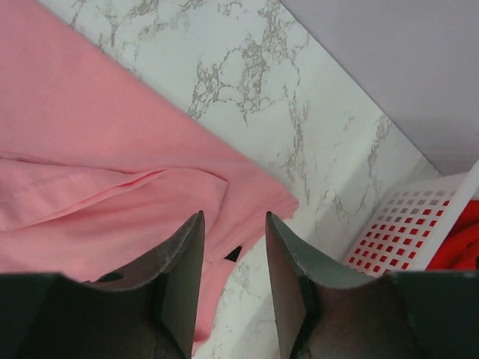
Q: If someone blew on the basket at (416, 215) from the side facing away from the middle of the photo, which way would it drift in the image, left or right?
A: left
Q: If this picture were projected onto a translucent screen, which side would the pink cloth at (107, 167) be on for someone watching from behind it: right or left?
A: right
